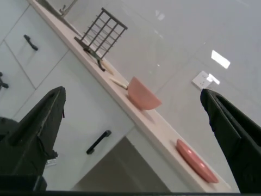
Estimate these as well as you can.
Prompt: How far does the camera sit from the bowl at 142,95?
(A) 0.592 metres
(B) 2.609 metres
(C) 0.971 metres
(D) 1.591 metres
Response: A

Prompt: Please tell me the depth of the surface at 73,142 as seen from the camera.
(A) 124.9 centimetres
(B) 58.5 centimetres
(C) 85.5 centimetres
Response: B

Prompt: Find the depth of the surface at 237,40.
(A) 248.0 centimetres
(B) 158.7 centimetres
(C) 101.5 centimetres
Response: C

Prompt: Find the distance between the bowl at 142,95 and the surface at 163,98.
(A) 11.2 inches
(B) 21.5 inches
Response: B

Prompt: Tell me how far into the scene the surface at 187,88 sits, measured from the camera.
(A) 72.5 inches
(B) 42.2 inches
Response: B

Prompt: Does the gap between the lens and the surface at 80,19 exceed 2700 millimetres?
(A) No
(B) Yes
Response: A

